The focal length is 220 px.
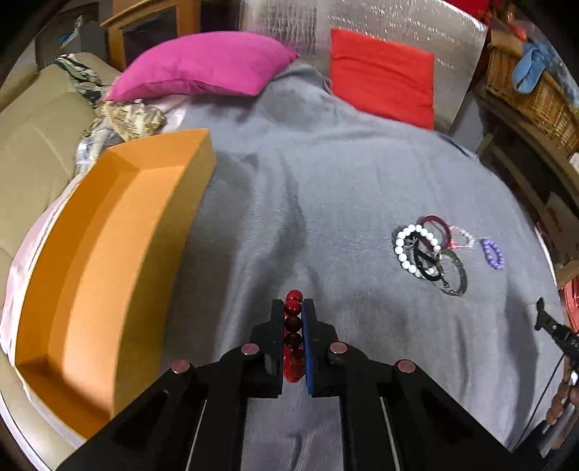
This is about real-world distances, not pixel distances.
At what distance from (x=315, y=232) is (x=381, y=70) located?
27.64 inches

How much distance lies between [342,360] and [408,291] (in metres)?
0.184

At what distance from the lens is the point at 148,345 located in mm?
146

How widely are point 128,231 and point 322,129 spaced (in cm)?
38.7

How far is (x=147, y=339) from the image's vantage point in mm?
145

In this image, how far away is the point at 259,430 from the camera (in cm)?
13.3

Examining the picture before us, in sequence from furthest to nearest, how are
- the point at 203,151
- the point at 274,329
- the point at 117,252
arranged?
the point at 203,151 → the point at 117,252 → the point at 274,329

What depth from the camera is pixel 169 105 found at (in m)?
0.389

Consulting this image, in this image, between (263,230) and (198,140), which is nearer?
(263,230)

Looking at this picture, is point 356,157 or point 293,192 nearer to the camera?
point 293,192

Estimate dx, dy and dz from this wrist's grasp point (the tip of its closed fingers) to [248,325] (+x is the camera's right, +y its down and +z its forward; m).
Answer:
(-0.034, 0.030, 0.048)

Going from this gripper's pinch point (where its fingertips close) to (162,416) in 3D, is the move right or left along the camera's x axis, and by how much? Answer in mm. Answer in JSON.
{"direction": "left", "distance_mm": 33}

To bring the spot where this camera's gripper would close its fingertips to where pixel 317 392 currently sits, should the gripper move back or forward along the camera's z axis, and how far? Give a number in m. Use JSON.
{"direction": "back", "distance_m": 0.069}

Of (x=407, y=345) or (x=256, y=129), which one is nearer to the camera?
(x=407, y=345)

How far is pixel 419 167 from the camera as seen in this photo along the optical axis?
355 mm

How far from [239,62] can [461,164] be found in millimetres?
560

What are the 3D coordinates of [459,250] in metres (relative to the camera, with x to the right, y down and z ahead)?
(0.239, 0.001, 0.246)

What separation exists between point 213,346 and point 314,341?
0.431 ft

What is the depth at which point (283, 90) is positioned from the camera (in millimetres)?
407

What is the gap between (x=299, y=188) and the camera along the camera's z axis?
0.941 feet

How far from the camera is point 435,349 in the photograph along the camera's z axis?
17.4cm

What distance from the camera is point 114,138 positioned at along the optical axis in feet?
1.124

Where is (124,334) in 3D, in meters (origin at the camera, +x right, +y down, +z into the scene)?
(-0.116, 0.060, 0.117)

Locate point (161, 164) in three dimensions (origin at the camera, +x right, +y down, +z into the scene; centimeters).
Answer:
(-20.4, -13.6, 29.6)

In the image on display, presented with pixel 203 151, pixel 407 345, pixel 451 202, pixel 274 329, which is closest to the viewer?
pixel 274 329

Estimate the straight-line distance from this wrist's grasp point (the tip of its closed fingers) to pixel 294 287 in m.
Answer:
0.082

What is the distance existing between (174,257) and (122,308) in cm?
8.2
